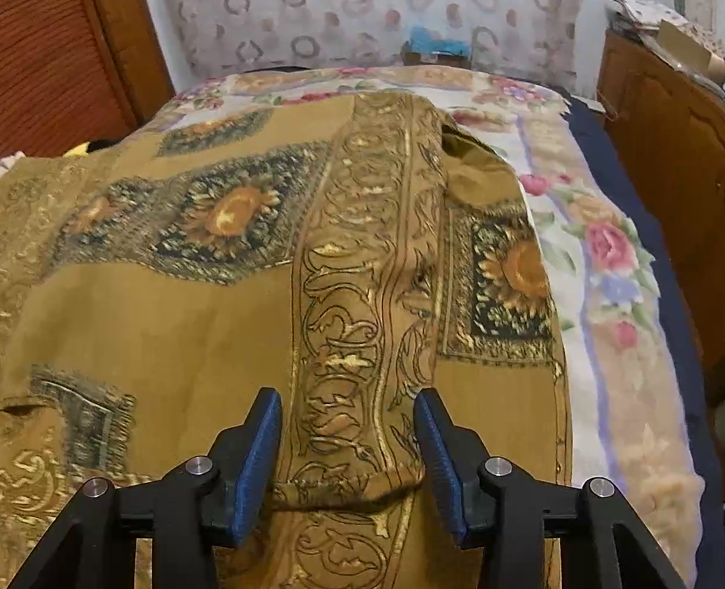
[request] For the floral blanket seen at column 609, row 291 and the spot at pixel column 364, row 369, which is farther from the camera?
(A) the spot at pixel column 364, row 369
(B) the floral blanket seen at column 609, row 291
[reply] B
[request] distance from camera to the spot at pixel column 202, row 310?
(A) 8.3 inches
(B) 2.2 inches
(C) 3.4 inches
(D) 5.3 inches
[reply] D
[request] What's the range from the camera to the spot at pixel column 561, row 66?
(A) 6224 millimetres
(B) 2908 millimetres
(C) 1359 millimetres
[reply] C
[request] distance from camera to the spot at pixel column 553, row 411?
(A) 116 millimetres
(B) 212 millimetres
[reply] A
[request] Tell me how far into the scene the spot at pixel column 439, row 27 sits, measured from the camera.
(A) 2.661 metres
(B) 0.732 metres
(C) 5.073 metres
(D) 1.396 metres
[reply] D
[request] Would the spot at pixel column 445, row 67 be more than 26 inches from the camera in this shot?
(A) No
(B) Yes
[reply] B
